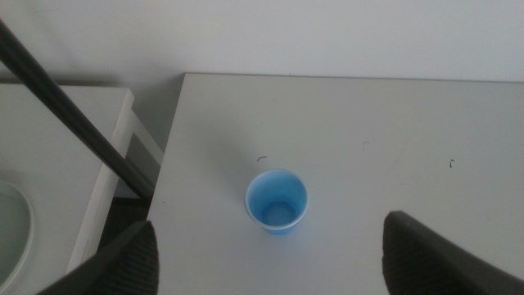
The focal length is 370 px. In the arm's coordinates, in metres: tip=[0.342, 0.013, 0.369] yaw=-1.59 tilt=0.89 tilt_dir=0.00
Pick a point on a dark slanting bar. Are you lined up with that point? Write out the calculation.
Dark slanting bar: at (74, 123)
Where the gripper would land if lowered straight down: below the image
Gap right in the image ≈ -0.190 m
Gap up in the image ≈ 0.173 m
Image right, in the arm's axes = (cos(yaw), sin(yaw)) = (cos(-1.59), sin(-1.59)) = (-0.019, -1.000)
Image up, in the arm's axes = (-sin(yaw), cos(yaw)) = (1.000, -0.019)
Move = gap right · image right + gap up · image up = -0.190 · (-0.019, -1.000) + 0.173 · (1.000, -0.019) = (0.177, 0.187) m
Target = tip + move = (0.342, 0.013) + (0.177, 0.187) = (0.519, 0.200) m
Length of the move = √(0.177² + 0.187²) = 0.257 m
Lined up (within 0.02 m)? 0.257 ≥ 0.02, so no
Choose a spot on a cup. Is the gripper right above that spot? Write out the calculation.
Cup: at (277, 202)
Where the gripper would land if lowered straight down: below the image
Gap right in the image ≈ 0.005 m
Gap up in the image ≈ 0.150 m
Image right, in the arm's axes = (cos(yaw), sin(yaw)) = (cos(-1.59), sin(-1.59)) = (-0.019, -1.000)
Image up, in the arm's axes = (-sin(yaw), cos(yaw)) = (1.000, -0.019)
Move = gap right · image right + gap up · image up = 0.005 · (-0.019, -1.000) + 0.150 · (1.000, -0.019) = (0.150, -0.008) m
Target = tip + move = (0.342, 0.013) + (0.150, -0.008) = (0.492, 0.005) m
Length of the move = √(0.150² + (-0.008)²) = 0.150 m
Lined up (within 0.02 m)? 0.150 ≥ 0.02, so no
